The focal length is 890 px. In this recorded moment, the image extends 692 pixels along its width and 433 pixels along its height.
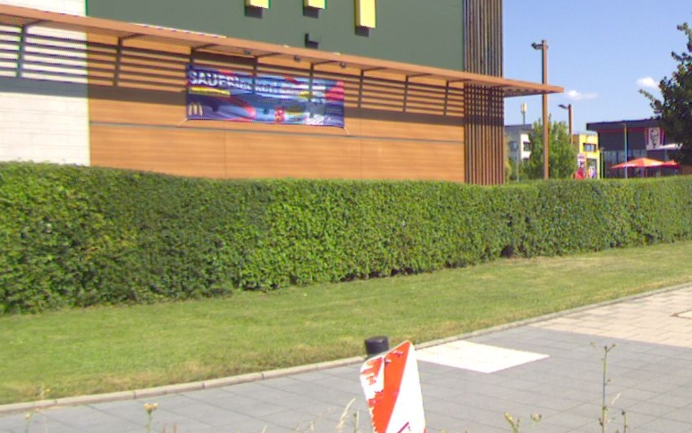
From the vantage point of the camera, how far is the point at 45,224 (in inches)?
420

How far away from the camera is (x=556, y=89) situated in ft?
80.7

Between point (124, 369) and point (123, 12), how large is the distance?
11309 millimetres

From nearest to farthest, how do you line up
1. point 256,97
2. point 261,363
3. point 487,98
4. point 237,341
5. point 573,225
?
point 261,363, point 237,341, point 573,225, point 256,97, point 487,98

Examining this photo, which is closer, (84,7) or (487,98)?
(84,7)

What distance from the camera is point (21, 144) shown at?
1632 centimetres

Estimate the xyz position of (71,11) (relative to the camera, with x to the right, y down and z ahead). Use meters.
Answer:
(-4.65, -3.44, 16.83)

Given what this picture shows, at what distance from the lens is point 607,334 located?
8.62 meters

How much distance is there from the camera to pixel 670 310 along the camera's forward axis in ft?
32.7

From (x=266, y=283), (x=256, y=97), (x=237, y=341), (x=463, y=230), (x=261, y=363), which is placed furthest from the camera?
(x=256, y=97)

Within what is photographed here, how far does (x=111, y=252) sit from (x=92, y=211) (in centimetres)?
52

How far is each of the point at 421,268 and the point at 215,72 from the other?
6.92m

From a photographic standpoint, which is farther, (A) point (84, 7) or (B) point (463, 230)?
(A) point (84, 7)

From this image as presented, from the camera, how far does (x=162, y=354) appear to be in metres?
8.00

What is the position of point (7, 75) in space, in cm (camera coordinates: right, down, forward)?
(-545, -224, 1614)

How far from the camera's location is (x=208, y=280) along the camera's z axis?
12.0 metres

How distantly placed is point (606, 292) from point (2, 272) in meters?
7.03

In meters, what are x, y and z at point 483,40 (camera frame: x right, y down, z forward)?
(3.71, -4.56, 23.76)

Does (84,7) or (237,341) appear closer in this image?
(237,341)

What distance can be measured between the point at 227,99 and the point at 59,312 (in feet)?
29.2

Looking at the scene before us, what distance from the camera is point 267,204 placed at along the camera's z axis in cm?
1222

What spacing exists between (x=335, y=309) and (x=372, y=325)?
122 cm

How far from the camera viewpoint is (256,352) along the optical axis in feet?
26.2
